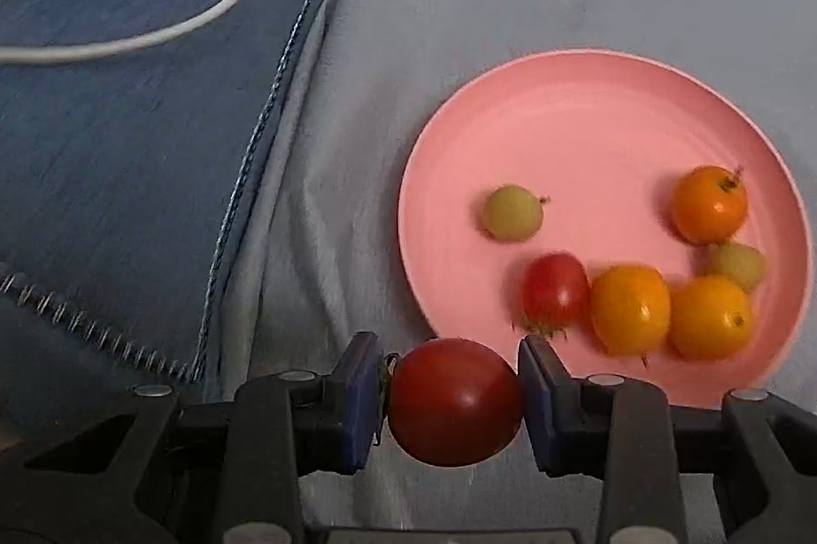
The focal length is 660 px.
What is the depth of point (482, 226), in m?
0.305
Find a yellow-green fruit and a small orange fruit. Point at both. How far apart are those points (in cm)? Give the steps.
Yellow-green fruit: pixel (739, 263), depth ≈ 28.3 cm
Small orange fruit: pixel (710, 199), depth ≈ 29.2 cm
Offset across the image ≈ 3.1 cm
Depth offset = 29.2 - 28.3 = 0.9 cm
Total distance = sqrt(offset across the image^2 + depth offset^2) = sqrt(3.1^2 + 0.9^2) = 3.2 cm
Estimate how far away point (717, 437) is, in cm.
9.1
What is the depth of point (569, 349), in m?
0.278
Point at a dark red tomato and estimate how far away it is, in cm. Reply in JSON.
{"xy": [454, 399], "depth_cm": 12.6}
